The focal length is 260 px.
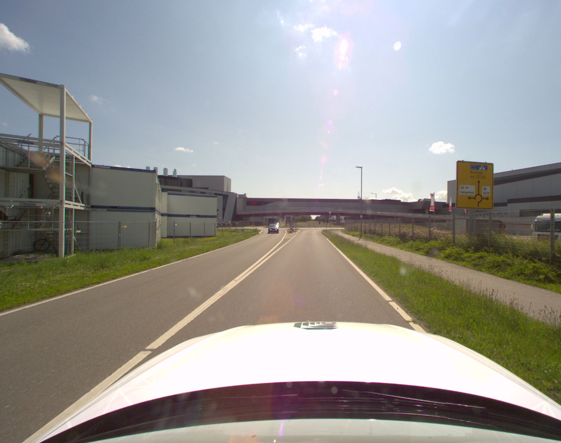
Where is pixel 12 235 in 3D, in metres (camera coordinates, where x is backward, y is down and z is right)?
(-15.13, 0.71, -13.46)

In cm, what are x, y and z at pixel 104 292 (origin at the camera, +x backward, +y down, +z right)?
(-650, 160, -394)

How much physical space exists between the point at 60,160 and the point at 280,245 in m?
13.7

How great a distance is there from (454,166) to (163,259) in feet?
44.8

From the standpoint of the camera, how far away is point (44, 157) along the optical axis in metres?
16.4

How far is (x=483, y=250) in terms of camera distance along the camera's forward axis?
905 cm

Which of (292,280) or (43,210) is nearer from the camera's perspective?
(292,280)

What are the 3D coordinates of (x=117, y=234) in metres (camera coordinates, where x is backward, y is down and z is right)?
(-19.15, 0.84, -10.82)

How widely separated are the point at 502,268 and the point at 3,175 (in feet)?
70.6

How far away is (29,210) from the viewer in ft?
51.9

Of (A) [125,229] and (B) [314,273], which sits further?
(A) [125,229]

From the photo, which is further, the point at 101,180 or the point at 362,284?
the point at 101,180

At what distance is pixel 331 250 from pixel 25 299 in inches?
451

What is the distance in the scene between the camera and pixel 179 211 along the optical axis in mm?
35881

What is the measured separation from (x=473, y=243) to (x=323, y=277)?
7.49 m

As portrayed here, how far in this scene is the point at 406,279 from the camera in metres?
6.04

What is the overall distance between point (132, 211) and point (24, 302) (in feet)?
48.1

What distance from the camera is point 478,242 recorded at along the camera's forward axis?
32.3ft

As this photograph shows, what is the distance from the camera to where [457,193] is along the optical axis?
11.6 m

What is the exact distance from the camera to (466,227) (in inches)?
415

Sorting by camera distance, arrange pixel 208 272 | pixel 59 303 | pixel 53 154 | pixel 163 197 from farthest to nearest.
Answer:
pixel 163 197 → pixel 53 154 → pixel 208 272 → pixel 59 303

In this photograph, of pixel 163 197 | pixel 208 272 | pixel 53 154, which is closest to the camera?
pixel 208 272

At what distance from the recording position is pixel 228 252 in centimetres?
1461
